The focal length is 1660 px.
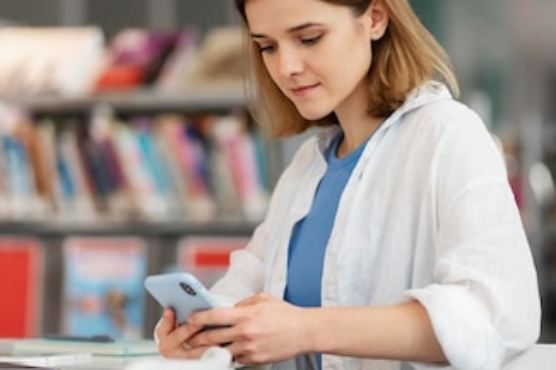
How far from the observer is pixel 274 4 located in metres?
2.14

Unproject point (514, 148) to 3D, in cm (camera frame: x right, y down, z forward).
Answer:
(165, -26, 1166)

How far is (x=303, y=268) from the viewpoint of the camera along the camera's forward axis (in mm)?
2201

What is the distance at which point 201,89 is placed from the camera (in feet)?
17.3

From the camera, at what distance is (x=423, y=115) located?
215 centimetres

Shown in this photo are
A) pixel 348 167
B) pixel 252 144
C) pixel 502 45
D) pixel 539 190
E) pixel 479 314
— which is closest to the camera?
pixel 479 314

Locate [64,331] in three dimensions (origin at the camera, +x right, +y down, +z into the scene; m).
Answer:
(-0.70, 0.48, 5.45)

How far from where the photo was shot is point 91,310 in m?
5.41

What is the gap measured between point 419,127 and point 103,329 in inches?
132

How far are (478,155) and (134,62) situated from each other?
3.45m

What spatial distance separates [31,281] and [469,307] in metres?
3.71

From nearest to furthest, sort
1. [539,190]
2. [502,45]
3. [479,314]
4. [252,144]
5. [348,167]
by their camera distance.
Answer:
[479,314]
[348,167]
[252,144]
[539,190]
[502,45]

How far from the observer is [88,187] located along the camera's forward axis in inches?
213

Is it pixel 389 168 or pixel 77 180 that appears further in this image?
pixel 77 180

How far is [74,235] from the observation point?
17.7ft

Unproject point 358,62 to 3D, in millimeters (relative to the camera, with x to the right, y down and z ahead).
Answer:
(105, -160, 2176)

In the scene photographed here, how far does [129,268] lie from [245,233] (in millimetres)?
445

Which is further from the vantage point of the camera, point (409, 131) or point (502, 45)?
point (502, 45)

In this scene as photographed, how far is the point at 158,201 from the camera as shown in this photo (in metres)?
5.32

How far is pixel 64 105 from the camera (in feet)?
18.1

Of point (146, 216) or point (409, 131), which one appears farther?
point (146, 216)

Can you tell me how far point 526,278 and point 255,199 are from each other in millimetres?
3216

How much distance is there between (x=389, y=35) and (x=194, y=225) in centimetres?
304
